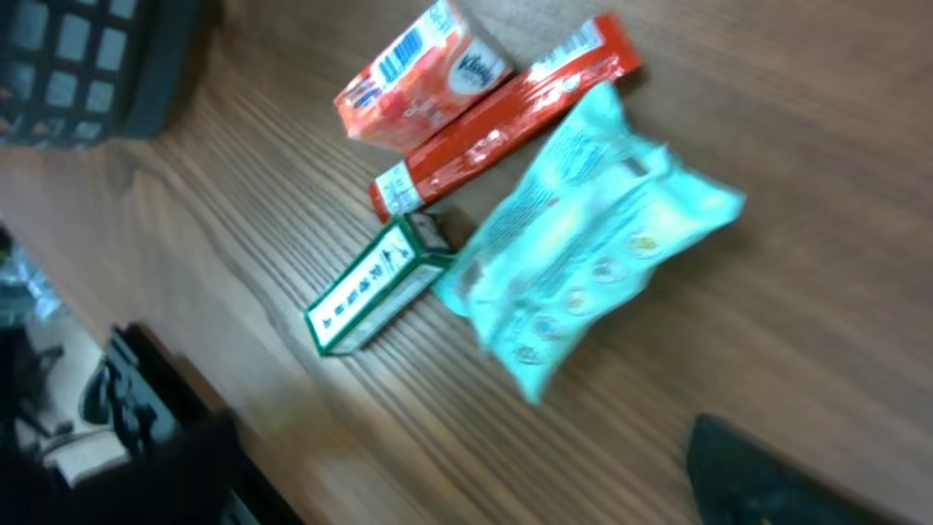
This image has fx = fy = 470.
> How long is the red packet at 594,57 please (cm)? No need to be exact.
15 cm
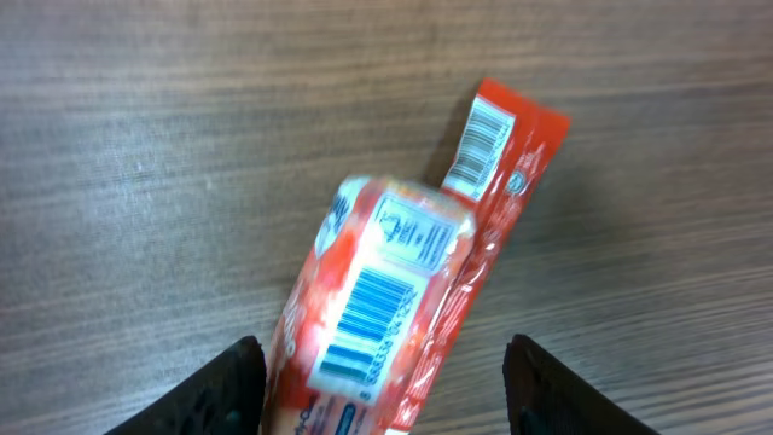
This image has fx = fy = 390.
> How long is the barcode strip at 489,121 please (cm)? No need to be exact.
3 cm
